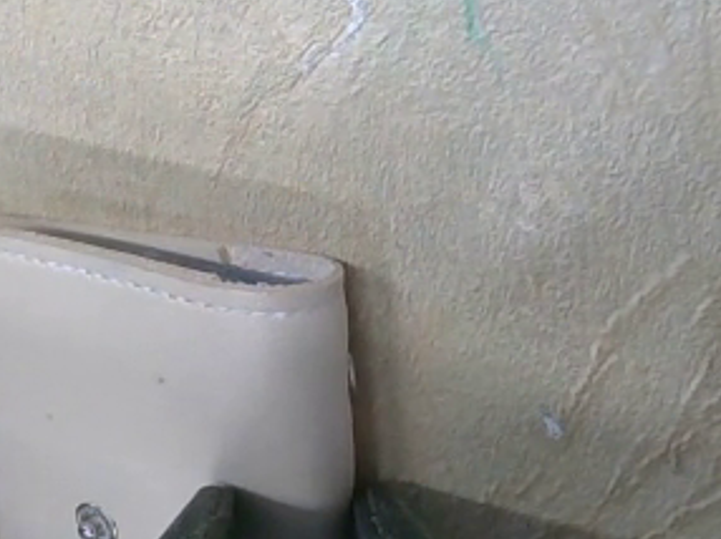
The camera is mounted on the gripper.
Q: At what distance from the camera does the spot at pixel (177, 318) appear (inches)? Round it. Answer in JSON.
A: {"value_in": 5}
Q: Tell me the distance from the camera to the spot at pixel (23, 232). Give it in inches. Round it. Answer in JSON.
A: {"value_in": 6}
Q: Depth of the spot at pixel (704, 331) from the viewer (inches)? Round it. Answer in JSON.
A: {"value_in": 4}
